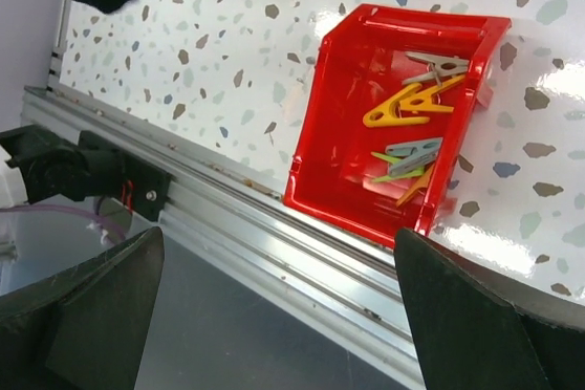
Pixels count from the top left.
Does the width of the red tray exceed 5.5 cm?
Yes
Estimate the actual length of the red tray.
Probably 18.0 cm.
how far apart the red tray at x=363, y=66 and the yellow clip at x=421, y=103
Around 6.1 cm.
